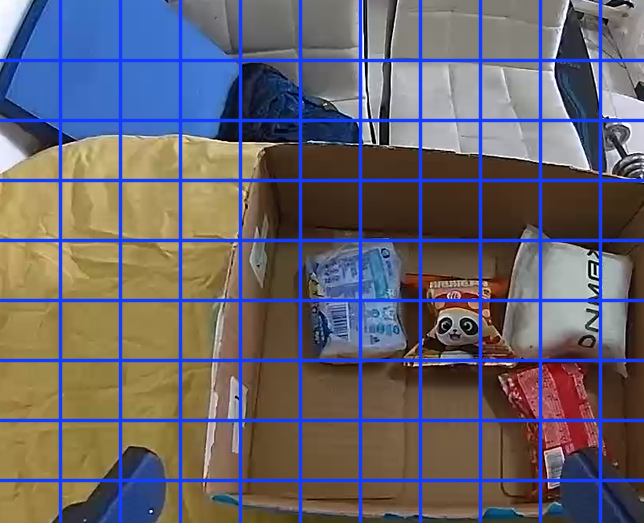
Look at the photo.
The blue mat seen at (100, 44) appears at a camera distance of 58.7 cm.
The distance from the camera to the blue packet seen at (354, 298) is 37.7 cm.
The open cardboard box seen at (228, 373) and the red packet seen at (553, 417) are 24.8 cm apart.
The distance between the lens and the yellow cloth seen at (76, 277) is 44.8 cm.
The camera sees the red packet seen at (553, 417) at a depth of 33.2 cm.
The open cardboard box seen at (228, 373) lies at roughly 30.9 cm from the camera.
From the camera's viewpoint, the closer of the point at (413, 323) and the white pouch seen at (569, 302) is the white pouch seen at (569, 302).
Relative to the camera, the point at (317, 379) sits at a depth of 38.8 cm.
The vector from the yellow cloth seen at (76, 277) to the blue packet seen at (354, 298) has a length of 28.5 cm.
